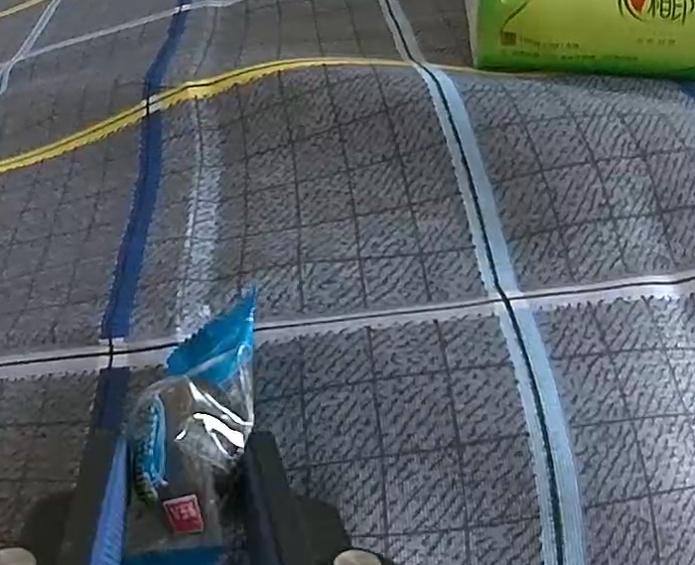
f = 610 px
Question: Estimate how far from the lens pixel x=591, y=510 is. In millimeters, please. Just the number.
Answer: 112

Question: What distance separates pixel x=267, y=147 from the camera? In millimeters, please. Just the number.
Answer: 193

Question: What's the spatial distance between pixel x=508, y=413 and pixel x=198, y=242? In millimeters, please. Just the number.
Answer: 100

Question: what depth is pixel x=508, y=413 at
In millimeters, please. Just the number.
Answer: 127

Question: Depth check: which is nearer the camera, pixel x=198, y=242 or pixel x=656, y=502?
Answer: pixel x=656, y=502

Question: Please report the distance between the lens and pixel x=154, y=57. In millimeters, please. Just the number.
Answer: 255

